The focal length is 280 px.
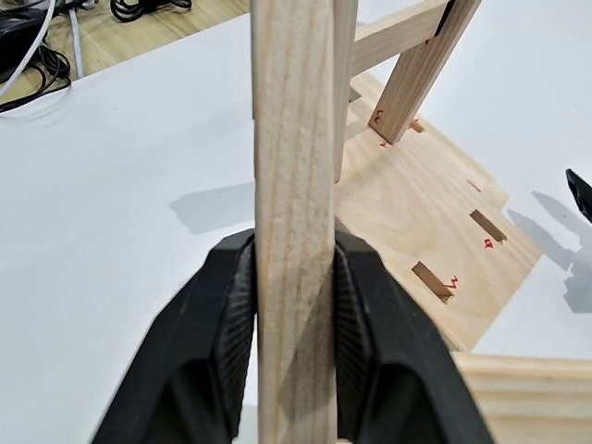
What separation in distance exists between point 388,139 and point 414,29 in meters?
0.117

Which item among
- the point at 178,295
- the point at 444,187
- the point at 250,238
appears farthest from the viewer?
the point at 444,187

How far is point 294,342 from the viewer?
3.03 inches

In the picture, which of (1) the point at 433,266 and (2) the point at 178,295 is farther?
(1) the point at 433,266

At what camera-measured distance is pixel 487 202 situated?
0.297 meters

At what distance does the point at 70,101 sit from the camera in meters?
0.306

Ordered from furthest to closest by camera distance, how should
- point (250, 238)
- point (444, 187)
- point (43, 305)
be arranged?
point (444, 187)
point (43, 305)
point (250, 238)

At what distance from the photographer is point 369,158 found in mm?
293

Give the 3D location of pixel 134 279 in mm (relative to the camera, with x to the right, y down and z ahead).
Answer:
(-134, 42, 235)

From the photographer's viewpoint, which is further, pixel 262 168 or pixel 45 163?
pixel 45 163

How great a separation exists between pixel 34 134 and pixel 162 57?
0.570ft

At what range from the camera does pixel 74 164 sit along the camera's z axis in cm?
27.4

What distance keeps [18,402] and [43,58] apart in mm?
368

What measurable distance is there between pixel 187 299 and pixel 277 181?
38mm

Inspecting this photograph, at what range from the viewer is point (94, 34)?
365 mm

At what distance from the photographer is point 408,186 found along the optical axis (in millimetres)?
284

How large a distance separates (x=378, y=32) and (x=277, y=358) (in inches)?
7.72

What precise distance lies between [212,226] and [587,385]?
25.3cm

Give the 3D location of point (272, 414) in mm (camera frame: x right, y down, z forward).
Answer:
(-6, 52, 79)

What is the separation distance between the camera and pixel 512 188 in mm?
330

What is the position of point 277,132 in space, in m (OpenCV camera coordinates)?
(-0.005, -0.027, 0.078)

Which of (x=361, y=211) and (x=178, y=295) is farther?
(x=361, y=211)

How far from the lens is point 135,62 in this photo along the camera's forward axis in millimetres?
348
